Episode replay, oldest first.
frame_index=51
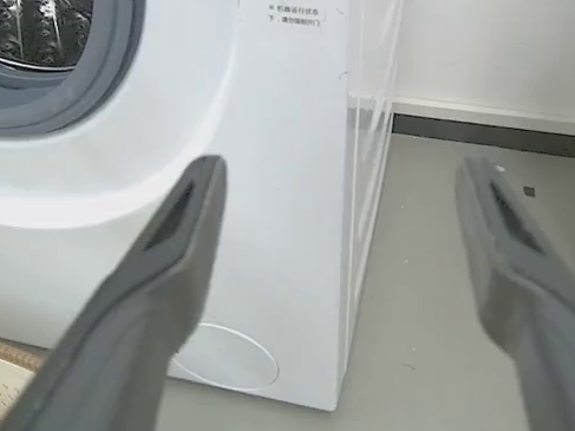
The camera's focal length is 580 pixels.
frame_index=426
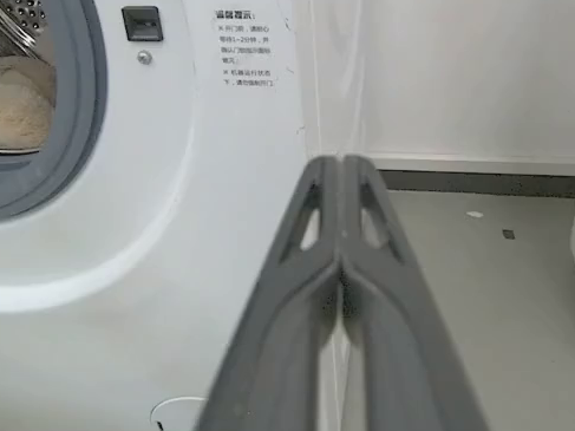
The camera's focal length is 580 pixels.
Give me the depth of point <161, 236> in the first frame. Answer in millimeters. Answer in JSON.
{"estimate_mm": 92}

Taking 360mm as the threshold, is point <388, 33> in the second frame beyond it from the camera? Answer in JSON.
{"estimate": true}

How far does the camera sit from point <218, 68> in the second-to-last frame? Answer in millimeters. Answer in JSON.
{"estimate_mm": 373}

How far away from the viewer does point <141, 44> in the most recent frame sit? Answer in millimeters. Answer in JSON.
{"estimate_mm": 359}

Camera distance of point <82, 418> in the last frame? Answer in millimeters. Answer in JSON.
{"estimate_mm": 608}

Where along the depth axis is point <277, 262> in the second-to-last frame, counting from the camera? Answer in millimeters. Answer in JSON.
{"estimate_mm": 463}

